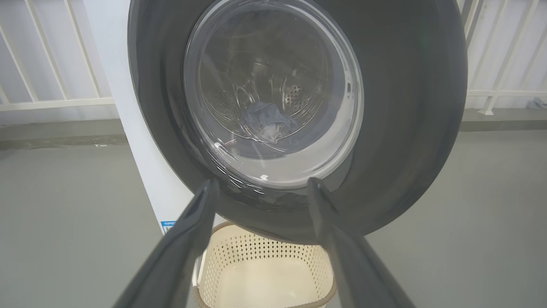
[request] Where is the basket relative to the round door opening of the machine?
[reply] Below it, on the floor
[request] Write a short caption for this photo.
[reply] A gripper facing a front-loading washing machine
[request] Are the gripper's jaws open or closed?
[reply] The gripper is open, with a gap between its two jaws.
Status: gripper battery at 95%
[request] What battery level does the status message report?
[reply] The status message reports a battery level of 95%.
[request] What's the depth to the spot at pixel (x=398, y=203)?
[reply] 277 mm
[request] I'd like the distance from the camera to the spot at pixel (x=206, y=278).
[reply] 465 mm
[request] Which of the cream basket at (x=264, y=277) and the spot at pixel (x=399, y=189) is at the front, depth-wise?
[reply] the spot at pixel (x=399, y=189)
